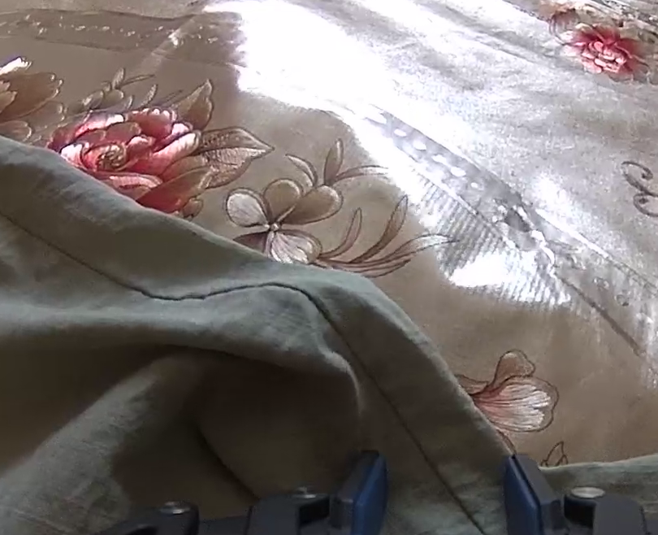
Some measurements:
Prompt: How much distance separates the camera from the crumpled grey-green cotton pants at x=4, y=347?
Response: About 15.0 cm.

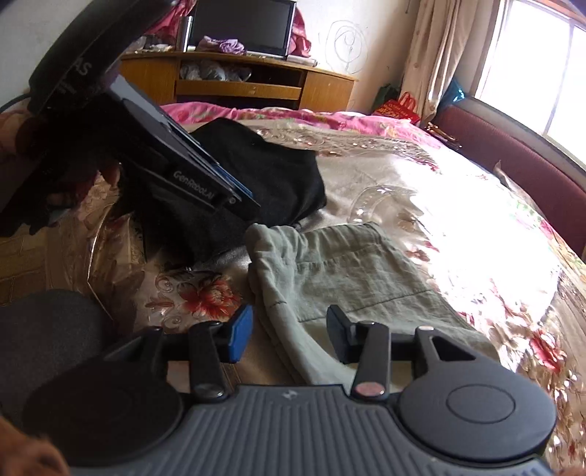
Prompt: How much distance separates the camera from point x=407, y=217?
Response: About 39.9 cm.

